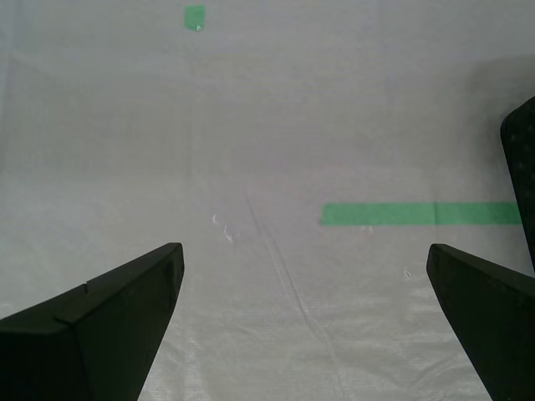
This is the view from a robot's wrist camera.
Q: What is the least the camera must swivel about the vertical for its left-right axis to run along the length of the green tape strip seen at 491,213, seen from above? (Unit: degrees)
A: 0
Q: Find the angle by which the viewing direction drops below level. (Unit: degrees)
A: 80
